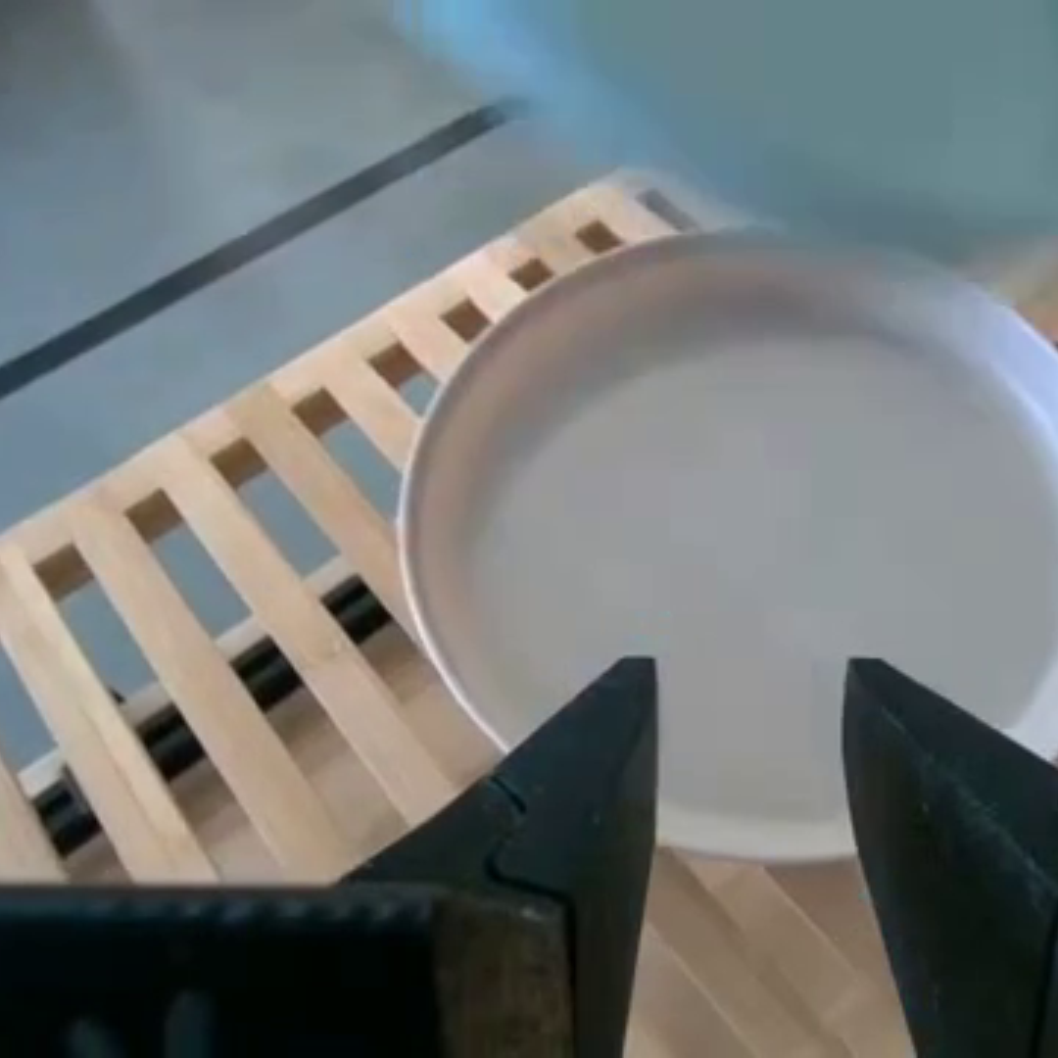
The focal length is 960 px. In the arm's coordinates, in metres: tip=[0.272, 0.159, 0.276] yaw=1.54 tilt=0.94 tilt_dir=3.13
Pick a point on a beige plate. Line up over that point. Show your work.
Beige plate: pixel (756, 559)
Spot straight below the gripper: (736, 924)
Gap right in the picture ≈ 0.008 m
Gap up in the picture ≈ 0.089 m
Picture right, in the arm's axes = (cos(yaw), sin(yaw)) = (cos(1.54), sin(1.54)) = (0.031, 1.000)
Picture up, in the arm's axes = (-sin(yaw), cos(yaw)) = (-1.000, 0.031)
Move = gap right * picture right + gap up * picture up = 0.008 * (0.031, 1.000) + 0.089 * (-1.000, 0.031) = (-0.089, 0.011) m
New position = tip + move = (0.272, 0.159) + (-0.089, 0.011) = (0.183, 0.170) m
Length of the move = sqrt((-0.089)^2 + 0.011^2) = 0.090 m
Lined up already (within 0.02 m)? 0.090 >= 0.02, so no
